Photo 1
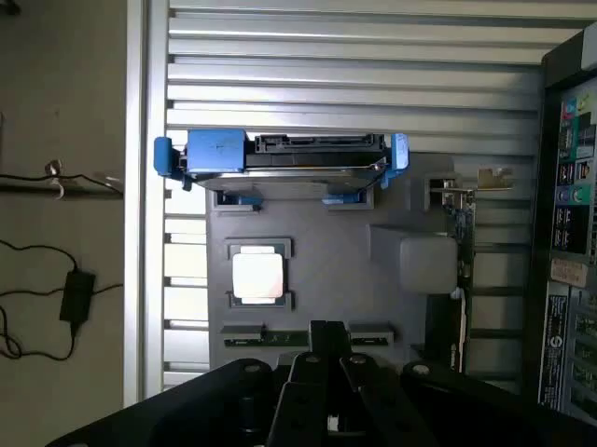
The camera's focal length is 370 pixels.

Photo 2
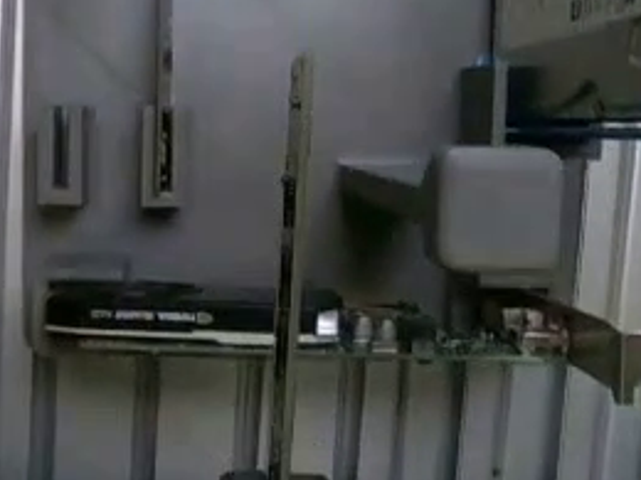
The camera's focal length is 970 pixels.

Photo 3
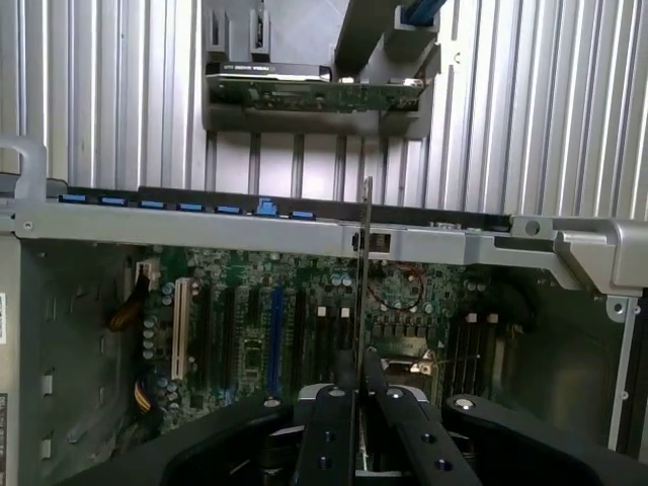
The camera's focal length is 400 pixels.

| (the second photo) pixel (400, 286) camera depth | 37.2 cm |
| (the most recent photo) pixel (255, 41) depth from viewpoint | 32.9 cm |
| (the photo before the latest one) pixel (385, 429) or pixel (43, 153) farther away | pixel (385, 429) |
